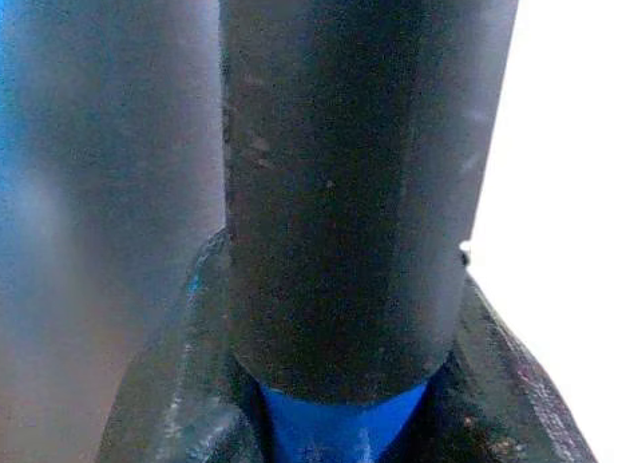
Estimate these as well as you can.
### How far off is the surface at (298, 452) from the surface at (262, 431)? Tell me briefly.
Somewhere around 5mm.

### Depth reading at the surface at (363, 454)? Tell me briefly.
Roughly 64mm from the viewpoint.

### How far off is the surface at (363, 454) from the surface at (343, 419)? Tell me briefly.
About 7mm apart.

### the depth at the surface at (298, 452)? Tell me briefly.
Somewhere near 63mm.

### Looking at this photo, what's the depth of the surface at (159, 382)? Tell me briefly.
Its depth is about 61mm.

